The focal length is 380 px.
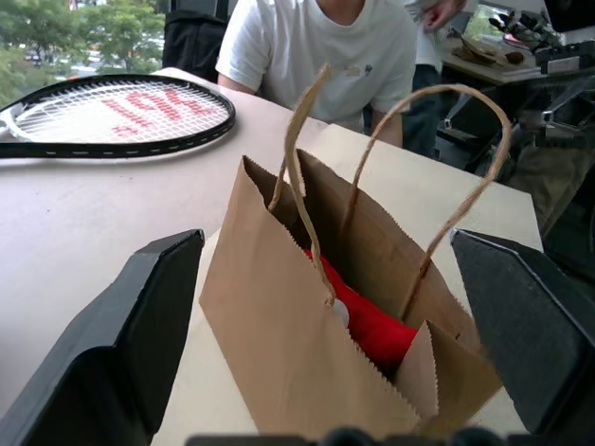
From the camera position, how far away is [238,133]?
615 mm

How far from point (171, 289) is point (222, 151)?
1.628 ft

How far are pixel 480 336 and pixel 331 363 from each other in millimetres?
97

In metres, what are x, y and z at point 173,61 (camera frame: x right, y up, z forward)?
(-0.288, 0.378, 0.871)

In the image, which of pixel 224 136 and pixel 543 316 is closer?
pixel 543 316

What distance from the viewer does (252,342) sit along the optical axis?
0.24 m

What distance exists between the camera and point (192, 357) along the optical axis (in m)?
0.29

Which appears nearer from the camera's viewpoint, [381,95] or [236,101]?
[236,101]

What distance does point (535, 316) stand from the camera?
2.77 inches

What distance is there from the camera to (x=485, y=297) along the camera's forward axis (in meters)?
0.09

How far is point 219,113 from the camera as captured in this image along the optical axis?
2.100 ft

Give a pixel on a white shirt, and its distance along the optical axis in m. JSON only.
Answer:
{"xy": [321, 43], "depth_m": 0.859}

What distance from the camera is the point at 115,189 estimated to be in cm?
43.1

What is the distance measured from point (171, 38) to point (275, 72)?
257 millimetres

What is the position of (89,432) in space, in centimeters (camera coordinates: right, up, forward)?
(-3.4, -3.5, 6.1)

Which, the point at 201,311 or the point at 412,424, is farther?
the point at 201,311

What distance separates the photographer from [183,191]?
1.497 ft

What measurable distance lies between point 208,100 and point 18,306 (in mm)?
484
